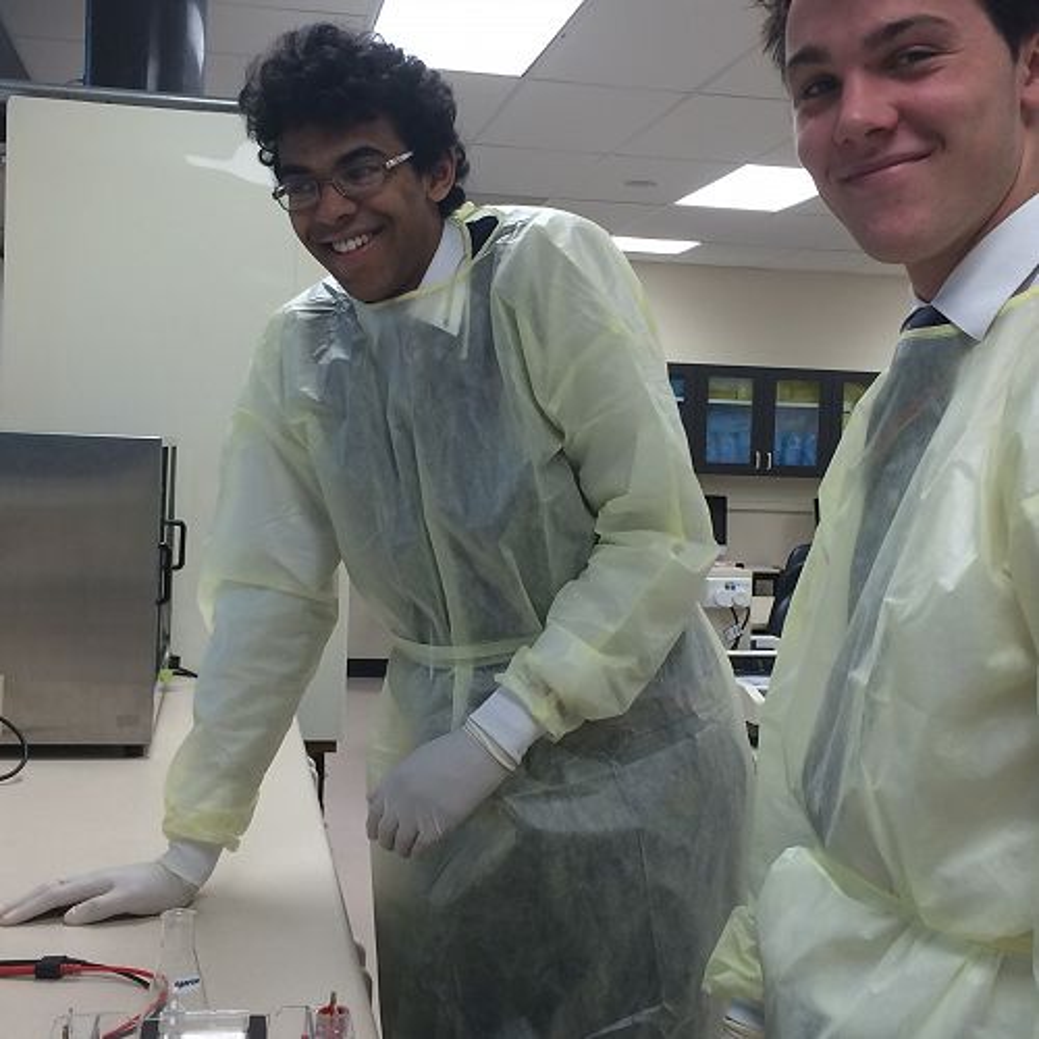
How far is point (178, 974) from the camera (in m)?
1.03
